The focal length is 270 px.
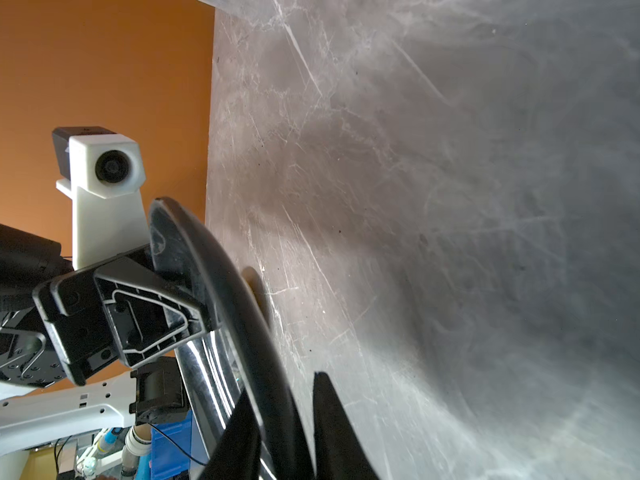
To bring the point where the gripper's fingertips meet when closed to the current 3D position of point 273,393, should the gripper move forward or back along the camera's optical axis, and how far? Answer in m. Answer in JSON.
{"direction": "back", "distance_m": 0.027}

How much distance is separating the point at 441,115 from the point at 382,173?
46 millimetres

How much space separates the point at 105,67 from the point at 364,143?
2.174 feet

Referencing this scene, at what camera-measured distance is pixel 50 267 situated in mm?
186

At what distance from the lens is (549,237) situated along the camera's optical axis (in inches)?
4.66

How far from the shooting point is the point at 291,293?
0.949 feet

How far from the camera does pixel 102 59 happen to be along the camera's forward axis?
1.711 feet

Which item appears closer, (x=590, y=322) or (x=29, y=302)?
(x=590, y=322)

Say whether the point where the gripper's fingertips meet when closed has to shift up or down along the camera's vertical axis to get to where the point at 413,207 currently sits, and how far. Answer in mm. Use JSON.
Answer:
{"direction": "up", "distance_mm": 66}

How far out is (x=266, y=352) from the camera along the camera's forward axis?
71 millimetres

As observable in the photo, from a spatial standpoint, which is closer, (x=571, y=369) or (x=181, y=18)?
(x=571, y=369)

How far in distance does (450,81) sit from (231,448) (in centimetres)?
17.5

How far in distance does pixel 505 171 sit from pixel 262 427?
13.5 centimetres

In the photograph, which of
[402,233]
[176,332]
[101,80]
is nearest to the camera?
[176,332]

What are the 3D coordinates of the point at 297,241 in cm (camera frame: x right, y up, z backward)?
(-2.6, -0.1, -27.9)

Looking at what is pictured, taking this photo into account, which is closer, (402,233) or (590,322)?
(590,322)

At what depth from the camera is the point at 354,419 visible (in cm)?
20.9

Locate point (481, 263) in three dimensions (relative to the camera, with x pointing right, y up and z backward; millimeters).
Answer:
(75, -10, -138)

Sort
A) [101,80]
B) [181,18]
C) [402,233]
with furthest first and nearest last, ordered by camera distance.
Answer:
[181,18] → [101,80] → [402,233]

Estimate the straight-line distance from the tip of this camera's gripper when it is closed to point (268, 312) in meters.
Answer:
0.253

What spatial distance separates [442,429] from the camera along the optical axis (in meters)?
0.154

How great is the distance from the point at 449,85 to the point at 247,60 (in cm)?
37.0

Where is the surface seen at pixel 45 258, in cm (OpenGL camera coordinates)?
(-21.4, -1.3, -18.5)

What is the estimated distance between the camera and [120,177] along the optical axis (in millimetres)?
158

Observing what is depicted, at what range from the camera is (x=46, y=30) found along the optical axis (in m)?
0.468

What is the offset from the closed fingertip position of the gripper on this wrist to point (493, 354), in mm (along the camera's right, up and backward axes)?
(90, -1, -40)

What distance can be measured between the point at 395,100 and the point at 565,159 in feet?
0.311
